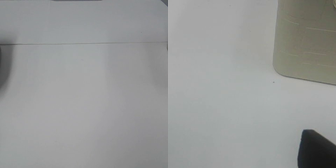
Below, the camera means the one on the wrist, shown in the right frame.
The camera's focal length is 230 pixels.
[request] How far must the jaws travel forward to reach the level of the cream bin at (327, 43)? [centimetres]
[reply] Approximately 26 centimetres.
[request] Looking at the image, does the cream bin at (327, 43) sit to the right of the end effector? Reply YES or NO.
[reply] YES
